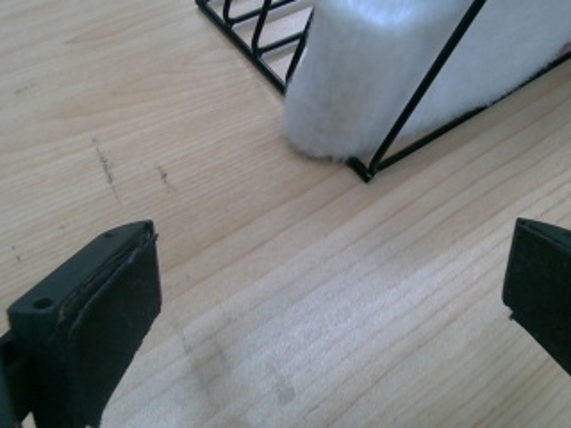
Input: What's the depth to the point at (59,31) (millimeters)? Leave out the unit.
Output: 226
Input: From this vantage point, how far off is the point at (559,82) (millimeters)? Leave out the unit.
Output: 194
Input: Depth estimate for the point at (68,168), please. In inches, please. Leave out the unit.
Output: 6.9
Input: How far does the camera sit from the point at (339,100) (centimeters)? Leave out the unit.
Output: 13.9
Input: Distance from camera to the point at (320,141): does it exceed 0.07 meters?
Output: Yes.
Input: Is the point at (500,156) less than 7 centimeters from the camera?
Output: No.
